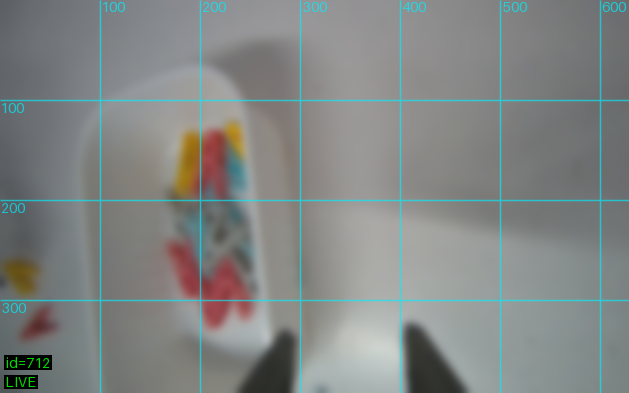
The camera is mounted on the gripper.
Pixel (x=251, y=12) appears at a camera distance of 8.3 inches.
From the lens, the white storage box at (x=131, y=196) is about 8.8 inches away.
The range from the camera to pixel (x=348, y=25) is 7.3 inches.
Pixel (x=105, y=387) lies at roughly 7.2 inches from the camera.
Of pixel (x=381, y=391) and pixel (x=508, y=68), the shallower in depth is pixel (x=508, y=68).
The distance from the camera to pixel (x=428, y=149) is 6.6 inches.
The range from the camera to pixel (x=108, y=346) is 7.5 inches.
